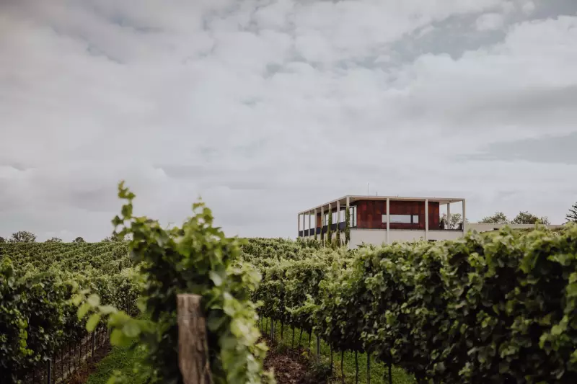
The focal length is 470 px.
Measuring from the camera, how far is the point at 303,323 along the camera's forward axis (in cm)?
1398

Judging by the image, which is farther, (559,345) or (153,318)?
(559,345)

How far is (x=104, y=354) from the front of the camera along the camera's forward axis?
56.7 ft

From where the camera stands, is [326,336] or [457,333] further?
[326,336]

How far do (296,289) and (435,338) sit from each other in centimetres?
836

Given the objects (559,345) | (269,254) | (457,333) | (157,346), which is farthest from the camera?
(269,254)

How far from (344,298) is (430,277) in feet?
10.8

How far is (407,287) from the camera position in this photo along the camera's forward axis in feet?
26.1

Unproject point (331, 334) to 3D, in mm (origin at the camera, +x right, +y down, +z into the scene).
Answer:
(977, 3251, 10750)

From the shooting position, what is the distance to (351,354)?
15172 millimetres

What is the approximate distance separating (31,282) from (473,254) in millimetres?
8489

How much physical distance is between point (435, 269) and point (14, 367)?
7240 mm

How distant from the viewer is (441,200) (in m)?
53.5

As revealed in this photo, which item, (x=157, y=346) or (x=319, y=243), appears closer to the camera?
(x=157, y=346)

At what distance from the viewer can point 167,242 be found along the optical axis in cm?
374

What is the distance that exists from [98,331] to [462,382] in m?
15.2

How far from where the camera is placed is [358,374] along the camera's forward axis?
13.1 m

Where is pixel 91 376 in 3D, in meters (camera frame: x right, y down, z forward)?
(-5.62, 5.26, 13.46)

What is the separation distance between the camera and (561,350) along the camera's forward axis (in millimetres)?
4715

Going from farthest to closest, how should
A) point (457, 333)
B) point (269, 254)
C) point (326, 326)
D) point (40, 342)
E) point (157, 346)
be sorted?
point (269, 254) > point (326, 326) > point (40, 342) > point (457, 333) > point (157, 346)

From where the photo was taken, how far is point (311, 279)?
14023 mm

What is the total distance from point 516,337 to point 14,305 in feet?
26.6

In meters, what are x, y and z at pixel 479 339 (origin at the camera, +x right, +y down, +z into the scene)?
(2.37, 1.83, 5.86)
